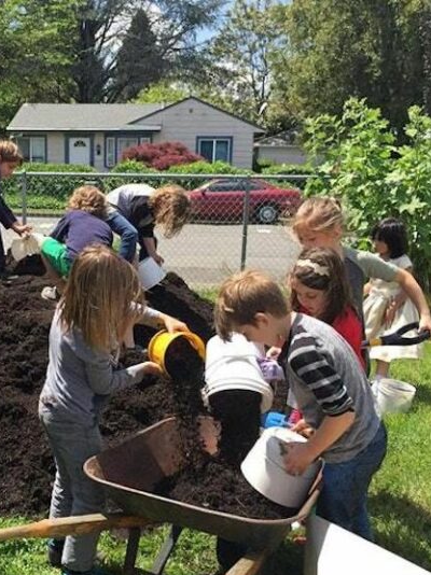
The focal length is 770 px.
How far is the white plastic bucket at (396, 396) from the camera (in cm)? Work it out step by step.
Edge pixels: (372, 391), (416, 391)
Actual span: about 27.6 cm
Span in pixels = 416 - 372 = 44 px
Distance = focal length * actual span / span in pixels = 770 * 27.6 / 44 = 483.0 cm
